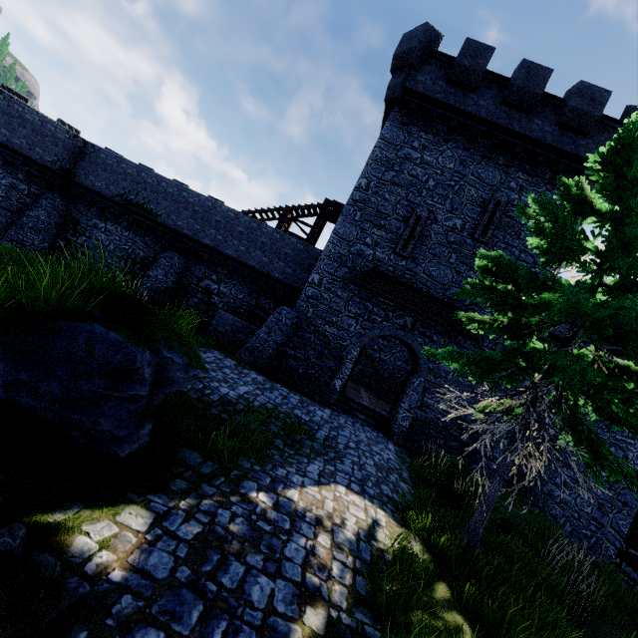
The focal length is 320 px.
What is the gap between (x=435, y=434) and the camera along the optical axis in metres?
13.8

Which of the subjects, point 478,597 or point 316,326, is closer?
point 478,597

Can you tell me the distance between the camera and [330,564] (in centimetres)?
421

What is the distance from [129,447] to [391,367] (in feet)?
64.3

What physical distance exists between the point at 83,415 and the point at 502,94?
60.8ft

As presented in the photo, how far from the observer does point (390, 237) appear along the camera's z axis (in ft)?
47.7

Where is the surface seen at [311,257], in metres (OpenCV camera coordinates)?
(-0.42, -3.44, 17.92)

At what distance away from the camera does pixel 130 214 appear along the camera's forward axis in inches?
749

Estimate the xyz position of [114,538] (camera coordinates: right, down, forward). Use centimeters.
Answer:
(-198, 213, 309)

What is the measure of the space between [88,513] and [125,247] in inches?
777

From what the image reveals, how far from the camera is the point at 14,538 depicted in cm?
258

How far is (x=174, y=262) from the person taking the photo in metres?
18.4

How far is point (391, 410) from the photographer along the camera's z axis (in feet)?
50.1

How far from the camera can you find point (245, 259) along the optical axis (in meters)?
18.2

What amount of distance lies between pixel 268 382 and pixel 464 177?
1240 centimetres

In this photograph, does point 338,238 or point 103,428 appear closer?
point 103,428

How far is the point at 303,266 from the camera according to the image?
17938mm

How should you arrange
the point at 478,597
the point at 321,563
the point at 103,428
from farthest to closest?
1. the point at 478,597
2. the point at 321,563
3. the point at 103,428

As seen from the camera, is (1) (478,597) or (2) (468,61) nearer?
(1) (478,597)

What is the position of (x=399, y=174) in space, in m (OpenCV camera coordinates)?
(3.69, -6.62, 14.66)

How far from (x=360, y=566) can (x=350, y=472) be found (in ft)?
10.3

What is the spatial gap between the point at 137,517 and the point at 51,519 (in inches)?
29.7

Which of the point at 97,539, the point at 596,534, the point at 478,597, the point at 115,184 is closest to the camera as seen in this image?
the point at 97,539
